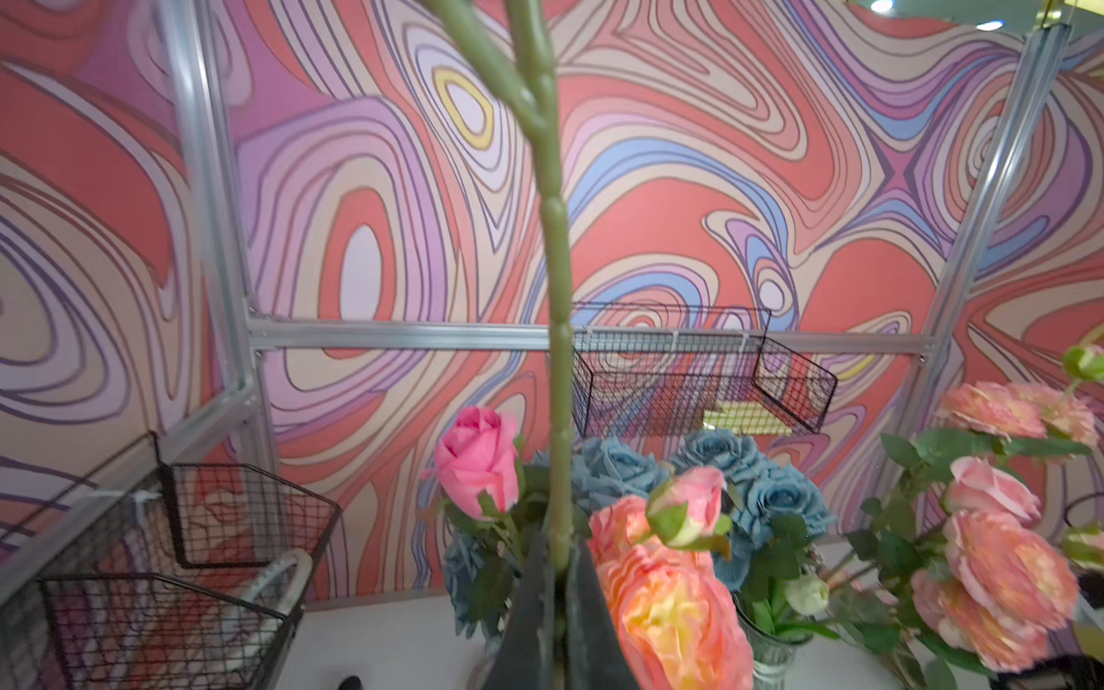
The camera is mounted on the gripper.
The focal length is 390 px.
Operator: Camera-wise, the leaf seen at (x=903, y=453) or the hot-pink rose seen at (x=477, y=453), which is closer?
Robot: The hot-pink rose
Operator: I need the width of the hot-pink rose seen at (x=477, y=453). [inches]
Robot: 1.6 in
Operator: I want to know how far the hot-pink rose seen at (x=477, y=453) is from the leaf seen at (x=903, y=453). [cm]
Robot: 47.7 cm
